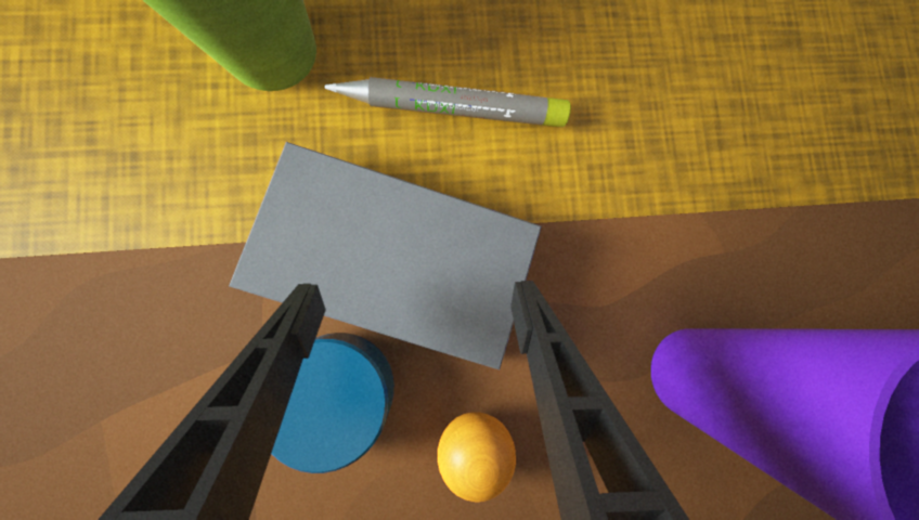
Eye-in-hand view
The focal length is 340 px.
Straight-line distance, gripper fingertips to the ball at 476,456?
77 mm
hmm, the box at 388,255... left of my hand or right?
Left
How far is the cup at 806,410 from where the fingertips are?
129 mm
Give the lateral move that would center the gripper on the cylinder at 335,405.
41 mm to the left
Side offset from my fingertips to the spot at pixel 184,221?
127 mm to the left
